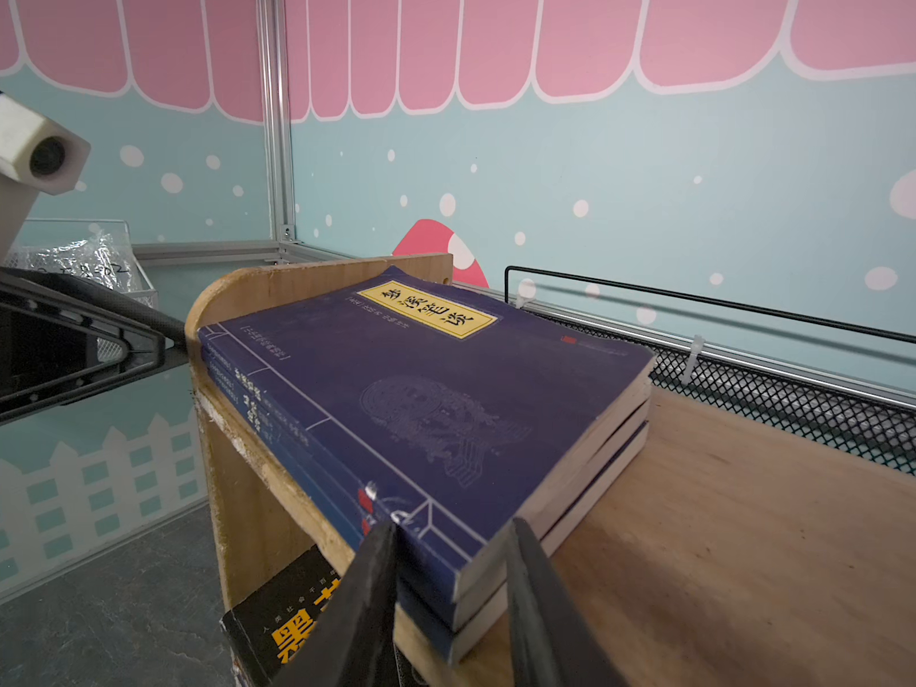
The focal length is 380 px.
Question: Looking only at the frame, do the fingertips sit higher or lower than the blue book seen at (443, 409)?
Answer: In the frame, the fingertips appear lower than the blue book seen at (443, 409).

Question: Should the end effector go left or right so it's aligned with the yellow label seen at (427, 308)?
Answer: I'm going with left.

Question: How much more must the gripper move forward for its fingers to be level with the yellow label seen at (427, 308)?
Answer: 14.1 cm from the fingertips.

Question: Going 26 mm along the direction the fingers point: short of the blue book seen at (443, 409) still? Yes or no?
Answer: yes

